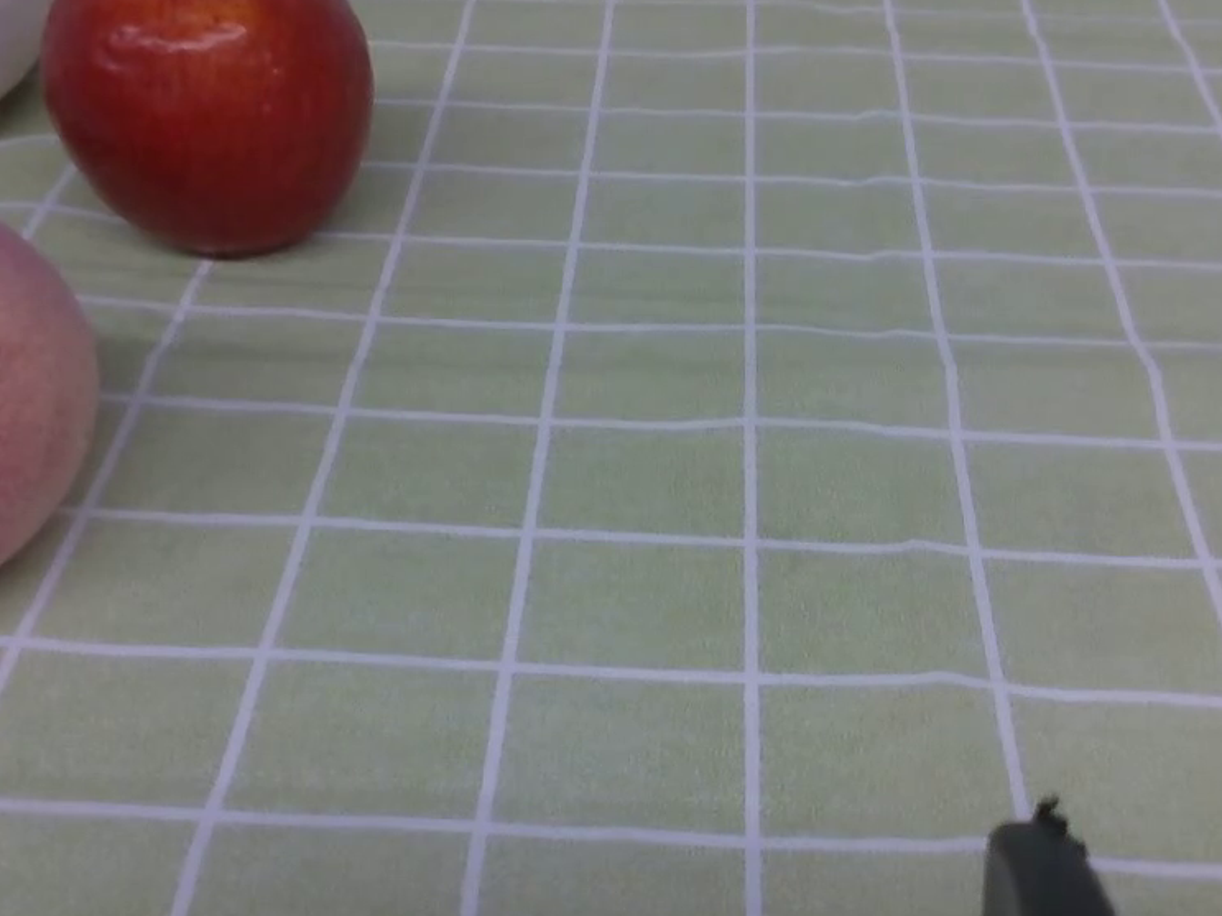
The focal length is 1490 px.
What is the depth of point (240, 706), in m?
0.284
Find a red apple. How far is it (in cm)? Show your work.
Pixel: (204, 43)
Endpoints: (46, 104), (372, 104)
Span in pixels = 372 − 46 = 326 px
Physical span ≈ 7.8 cm
Distance = focal length × physical span ÷ span in pixels = 1490 × 7.8 ÷ 326 = 35.7 cm
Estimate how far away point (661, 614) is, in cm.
30.2
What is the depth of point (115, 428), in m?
0.345
